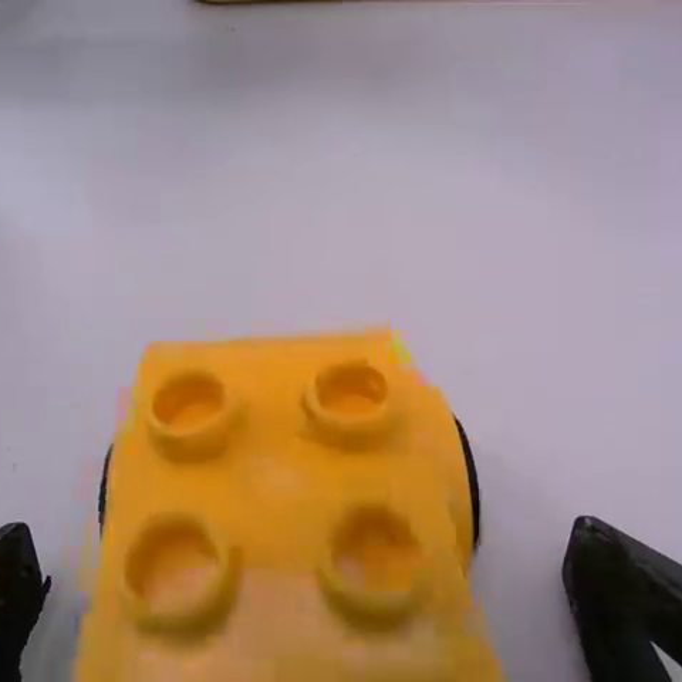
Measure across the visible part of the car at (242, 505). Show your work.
Physical span ≈ 5.2 cm
Endpoints: (107, 505), (471, 505)
Span in the image = 471 − 107 = 364 px
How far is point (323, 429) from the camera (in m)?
0.076
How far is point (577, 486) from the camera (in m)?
0.115
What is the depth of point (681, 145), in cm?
21.0
